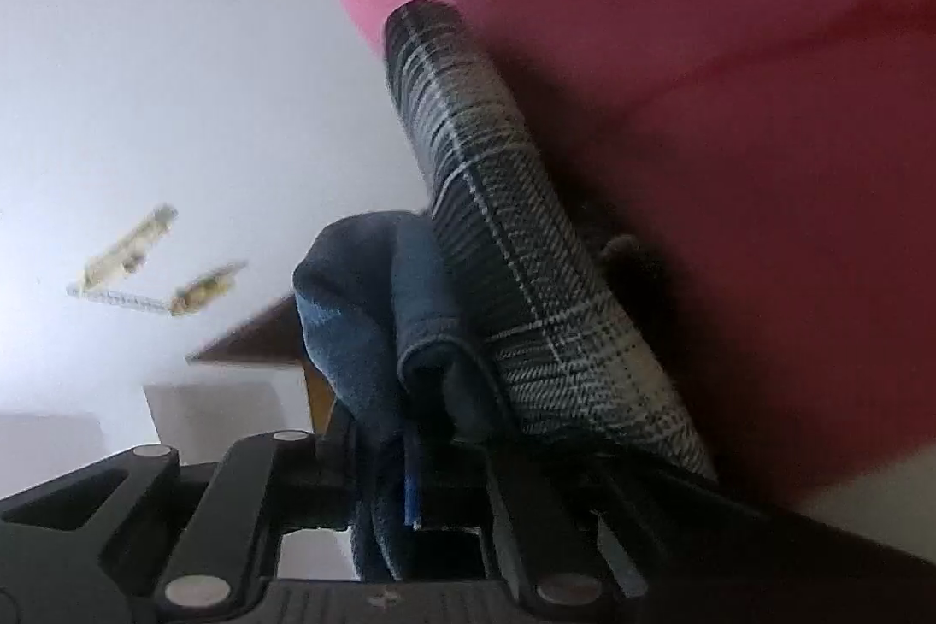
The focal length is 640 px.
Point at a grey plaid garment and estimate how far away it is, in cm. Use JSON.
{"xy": [578, 372], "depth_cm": 9.5}
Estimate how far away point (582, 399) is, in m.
0.093
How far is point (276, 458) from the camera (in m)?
0.090
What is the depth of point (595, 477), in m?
0.082
